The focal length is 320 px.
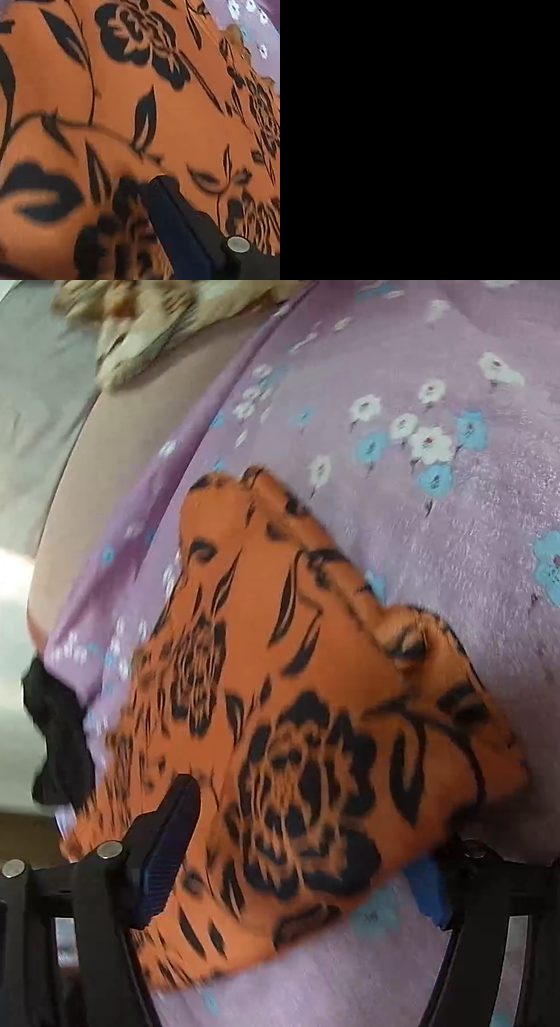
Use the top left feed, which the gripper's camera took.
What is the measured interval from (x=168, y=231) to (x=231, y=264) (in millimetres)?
30

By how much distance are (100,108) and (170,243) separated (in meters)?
0.06

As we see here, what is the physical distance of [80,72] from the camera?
4.80 inches

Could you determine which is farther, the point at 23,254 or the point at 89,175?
the point at 89,175

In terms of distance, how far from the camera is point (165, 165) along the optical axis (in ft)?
0.49

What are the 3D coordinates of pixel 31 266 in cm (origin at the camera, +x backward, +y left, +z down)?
(-9.2, 3.1, 4.1)

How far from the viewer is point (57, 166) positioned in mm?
102

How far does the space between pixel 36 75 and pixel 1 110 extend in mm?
20

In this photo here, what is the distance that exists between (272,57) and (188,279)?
0.42 m

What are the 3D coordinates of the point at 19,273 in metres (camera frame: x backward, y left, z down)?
(-0.092, 0.035, 0.044)

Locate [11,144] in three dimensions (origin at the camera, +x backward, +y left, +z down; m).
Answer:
(-0.092, 0.039, 0.002)

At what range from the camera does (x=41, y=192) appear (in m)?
0.10

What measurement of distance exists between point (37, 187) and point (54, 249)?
0.069 feet

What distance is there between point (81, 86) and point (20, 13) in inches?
1.44

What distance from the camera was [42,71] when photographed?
10.7cm

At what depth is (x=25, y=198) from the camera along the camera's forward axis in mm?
91

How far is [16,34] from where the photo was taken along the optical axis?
10.4 centimetres

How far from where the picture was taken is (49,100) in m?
0.11

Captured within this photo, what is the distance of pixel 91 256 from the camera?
0.11 meters
